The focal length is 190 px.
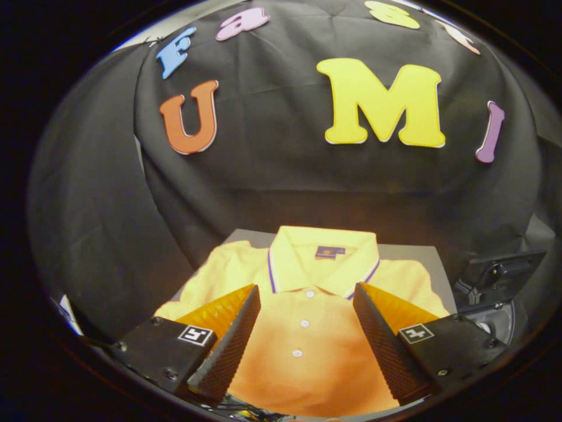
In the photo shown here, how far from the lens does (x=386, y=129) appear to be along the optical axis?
0.424 m

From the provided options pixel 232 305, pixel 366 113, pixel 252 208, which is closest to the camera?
pixel 232 305

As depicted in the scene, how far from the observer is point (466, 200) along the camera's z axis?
1.406ft

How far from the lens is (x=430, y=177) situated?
45.2 cm

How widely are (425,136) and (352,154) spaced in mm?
246

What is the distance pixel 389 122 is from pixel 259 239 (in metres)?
0.487

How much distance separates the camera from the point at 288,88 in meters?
0.445

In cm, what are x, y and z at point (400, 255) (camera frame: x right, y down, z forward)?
(19.6, 8.6, 26.1)

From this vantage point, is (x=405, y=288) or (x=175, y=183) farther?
(x=175, y=183)

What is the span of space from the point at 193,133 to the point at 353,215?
0.688 m

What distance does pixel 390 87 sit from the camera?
342 millimetres

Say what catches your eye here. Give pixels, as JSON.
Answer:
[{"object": "yellow shirt", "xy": [303, 305]}]

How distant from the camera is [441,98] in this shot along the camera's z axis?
29.2 centimetres

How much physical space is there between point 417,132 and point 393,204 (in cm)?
28.8

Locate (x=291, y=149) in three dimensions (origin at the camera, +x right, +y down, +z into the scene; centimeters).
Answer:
(2.7, -21.6, 55.3)

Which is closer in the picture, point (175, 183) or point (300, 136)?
point (300, 136)

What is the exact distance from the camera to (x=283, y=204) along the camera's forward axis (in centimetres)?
66.2

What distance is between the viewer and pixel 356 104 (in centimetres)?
41.0
